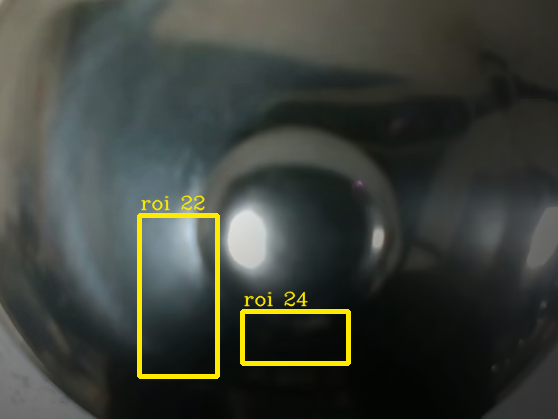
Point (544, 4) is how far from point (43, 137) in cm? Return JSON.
{"estimate_cm": 12.0}

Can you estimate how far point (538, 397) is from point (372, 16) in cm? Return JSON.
{"estimate_cm": 10.5}

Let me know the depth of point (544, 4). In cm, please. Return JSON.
{"estimate_cm": 16.4}

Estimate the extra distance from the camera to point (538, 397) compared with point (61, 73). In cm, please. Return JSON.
{"estimate_cm": 2.4}

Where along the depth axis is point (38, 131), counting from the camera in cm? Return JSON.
{"estimate_cm": 15.5}

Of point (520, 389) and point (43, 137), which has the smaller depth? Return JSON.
{"estimate": "point (43, 137)"}

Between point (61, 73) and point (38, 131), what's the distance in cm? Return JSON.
{"estimate_cm": 1.4}

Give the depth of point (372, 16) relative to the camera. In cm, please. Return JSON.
{"estimate_cm": 15.8}

